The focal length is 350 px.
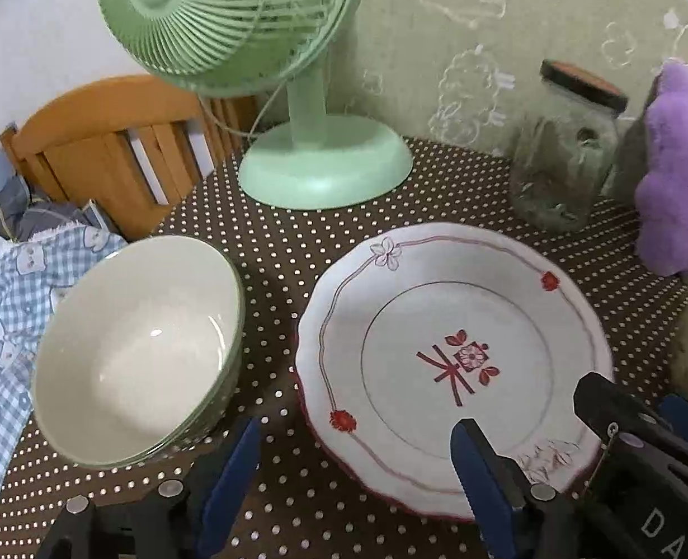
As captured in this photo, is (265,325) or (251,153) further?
(251,153)

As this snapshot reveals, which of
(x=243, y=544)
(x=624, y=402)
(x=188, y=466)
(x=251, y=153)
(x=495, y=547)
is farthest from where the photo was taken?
(x=251, y=153)

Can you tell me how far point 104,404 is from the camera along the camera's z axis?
148 mm

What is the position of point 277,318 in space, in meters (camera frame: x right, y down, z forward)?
(-0.043, 0.024, 0.215)

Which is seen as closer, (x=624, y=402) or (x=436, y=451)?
(x=624, y=402)

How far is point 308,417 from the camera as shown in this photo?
14.0 cm

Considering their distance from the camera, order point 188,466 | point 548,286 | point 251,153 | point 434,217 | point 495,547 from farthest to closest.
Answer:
point 251,153
point 434,217
point 548,286
point 188,466
point 495,547

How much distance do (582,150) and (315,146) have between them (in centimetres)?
22.8

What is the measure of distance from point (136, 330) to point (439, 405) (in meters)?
0.176

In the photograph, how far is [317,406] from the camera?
0.144 m

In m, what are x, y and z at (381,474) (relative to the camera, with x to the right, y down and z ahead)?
(0.015, 0.079, 0.123)

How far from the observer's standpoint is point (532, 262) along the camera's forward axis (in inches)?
7.72

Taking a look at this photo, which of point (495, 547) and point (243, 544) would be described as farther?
point (243, 544)

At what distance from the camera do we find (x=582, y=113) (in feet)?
0.574

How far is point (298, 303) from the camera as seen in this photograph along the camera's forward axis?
222 mm

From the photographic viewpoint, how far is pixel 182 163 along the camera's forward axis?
49.7 centimetres

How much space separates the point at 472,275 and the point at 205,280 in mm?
159

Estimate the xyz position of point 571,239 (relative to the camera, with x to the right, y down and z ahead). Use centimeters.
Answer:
(19.9, -4.3, 25.5)

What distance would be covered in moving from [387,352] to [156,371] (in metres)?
0.133

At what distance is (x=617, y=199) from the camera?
301mm

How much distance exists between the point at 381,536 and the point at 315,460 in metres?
0.051

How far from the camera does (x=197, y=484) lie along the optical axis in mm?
70

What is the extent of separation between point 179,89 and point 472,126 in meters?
0.376
